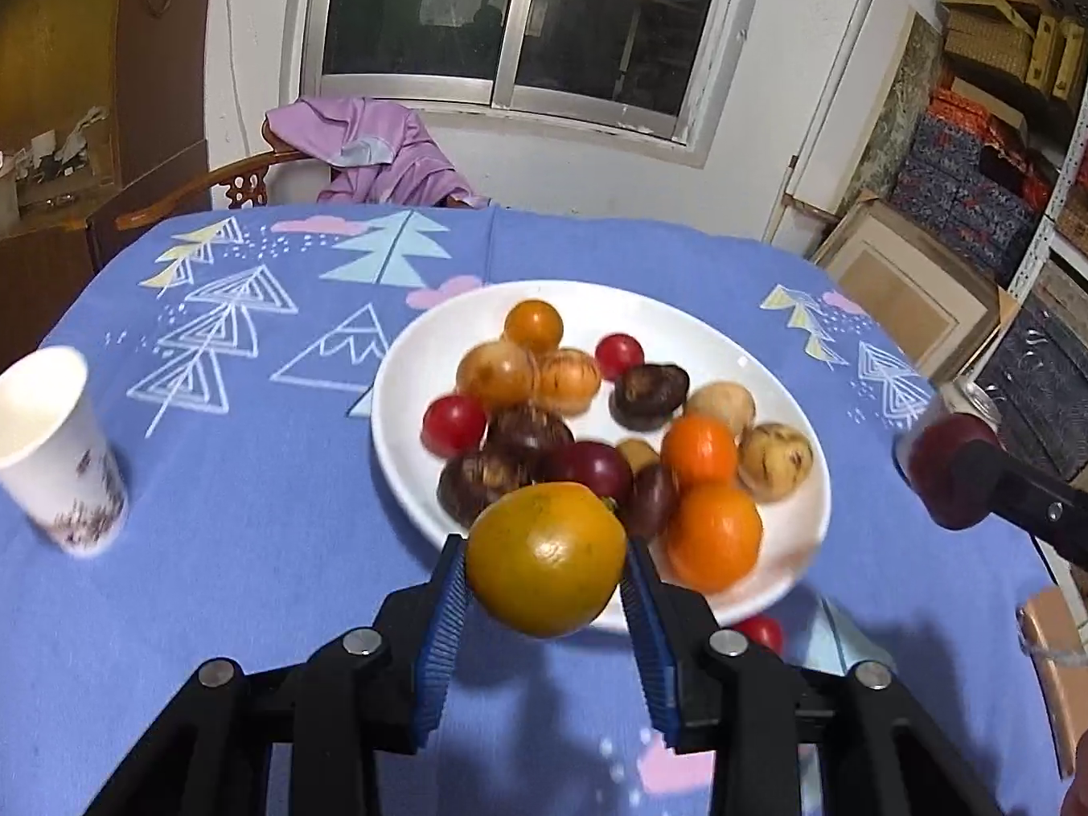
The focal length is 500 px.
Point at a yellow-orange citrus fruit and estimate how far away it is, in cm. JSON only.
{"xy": [545, 559], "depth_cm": 10.1}
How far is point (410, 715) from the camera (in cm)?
6.4
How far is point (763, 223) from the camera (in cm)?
136.6
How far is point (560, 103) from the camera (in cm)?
116.3
